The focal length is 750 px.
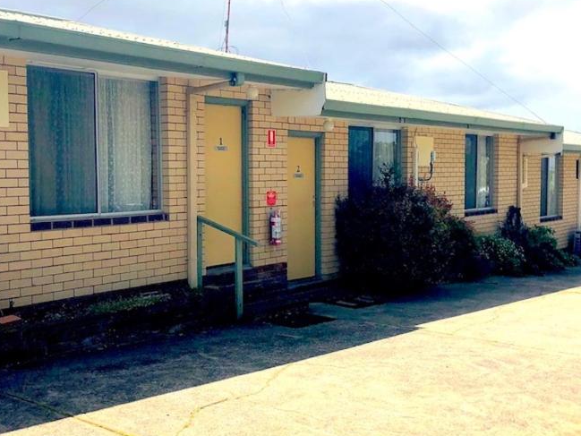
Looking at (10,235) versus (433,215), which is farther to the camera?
(433,215)

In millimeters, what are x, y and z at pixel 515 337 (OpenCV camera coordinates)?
(2316, 1239, 7882)

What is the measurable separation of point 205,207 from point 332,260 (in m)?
2.80

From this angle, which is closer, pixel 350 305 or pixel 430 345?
pixel 430 345

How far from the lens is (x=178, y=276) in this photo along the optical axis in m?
8.51

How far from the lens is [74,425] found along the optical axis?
15.9 feet

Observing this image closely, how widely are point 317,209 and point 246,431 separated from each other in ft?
20.2

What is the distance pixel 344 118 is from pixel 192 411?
20.0 ft

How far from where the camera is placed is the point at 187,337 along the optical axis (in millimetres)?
7639

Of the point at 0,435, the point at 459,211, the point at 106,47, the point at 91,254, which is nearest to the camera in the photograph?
the point at 0,435

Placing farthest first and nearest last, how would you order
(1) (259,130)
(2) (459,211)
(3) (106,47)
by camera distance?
1. (2) (459,211)
2. (1) (259,130)
3. (3) (106,47)

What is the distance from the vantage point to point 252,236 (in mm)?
9450

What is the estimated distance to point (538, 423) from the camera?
516 centimetres

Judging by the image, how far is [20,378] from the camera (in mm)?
5876

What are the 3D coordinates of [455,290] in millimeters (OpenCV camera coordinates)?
(2451, 1082, 11334)

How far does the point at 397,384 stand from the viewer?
602 centimetres

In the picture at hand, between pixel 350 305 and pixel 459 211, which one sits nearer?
pixel 350 305

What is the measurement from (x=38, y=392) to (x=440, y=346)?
3868 mm

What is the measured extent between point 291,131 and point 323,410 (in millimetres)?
5367

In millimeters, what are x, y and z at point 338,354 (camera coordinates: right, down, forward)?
(445, 1269, 6986)

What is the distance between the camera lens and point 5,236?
6802 millimetres

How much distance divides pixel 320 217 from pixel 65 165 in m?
4.35

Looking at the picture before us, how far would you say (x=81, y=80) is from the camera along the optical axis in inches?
293
